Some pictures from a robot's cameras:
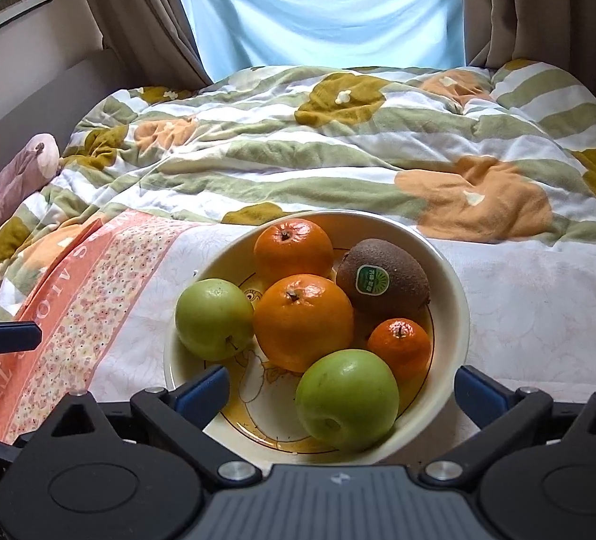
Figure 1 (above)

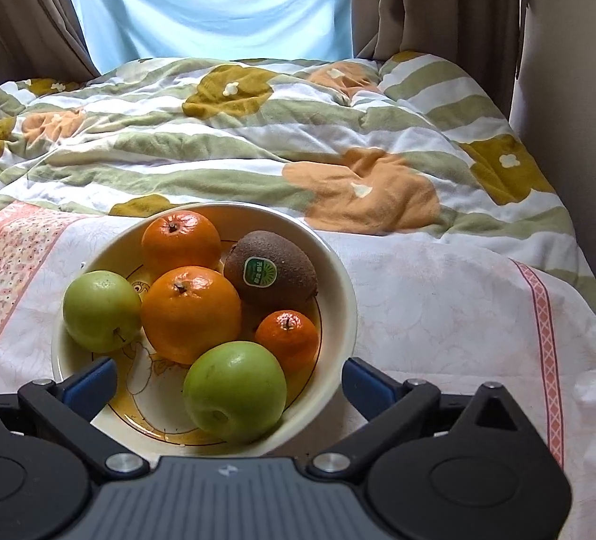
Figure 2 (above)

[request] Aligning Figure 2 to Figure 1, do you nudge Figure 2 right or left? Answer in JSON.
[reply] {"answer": "right"}
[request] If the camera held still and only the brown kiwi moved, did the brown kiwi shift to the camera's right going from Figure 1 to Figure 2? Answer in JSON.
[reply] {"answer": "no"}
